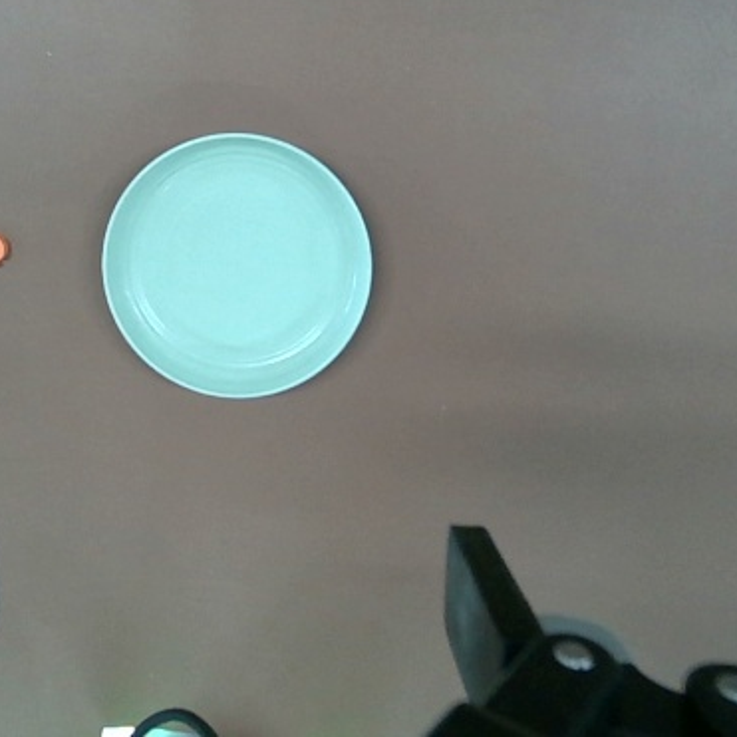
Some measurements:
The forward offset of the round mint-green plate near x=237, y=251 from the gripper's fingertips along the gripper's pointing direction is 42.6cm.
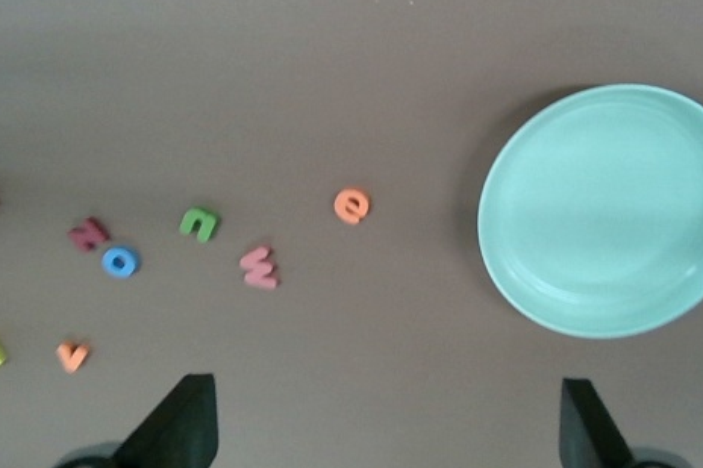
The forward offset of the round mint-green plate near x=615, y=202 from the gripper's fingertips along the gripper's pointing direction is 28.1cm.
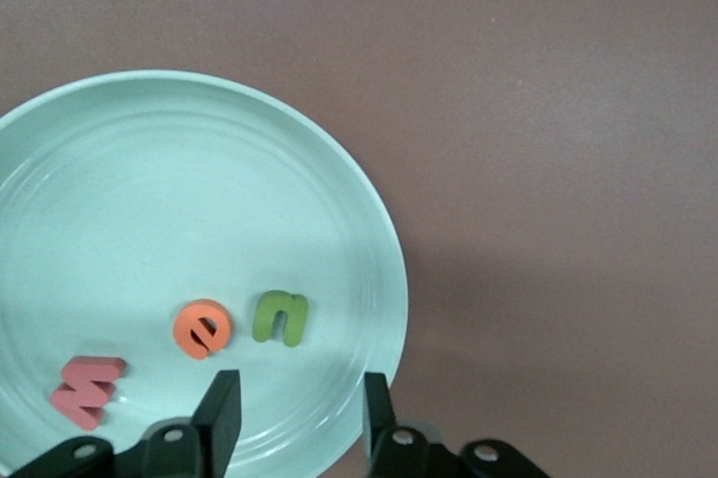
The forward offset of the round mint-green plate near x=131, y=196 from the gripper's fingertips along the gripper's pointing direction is 4.7cm.
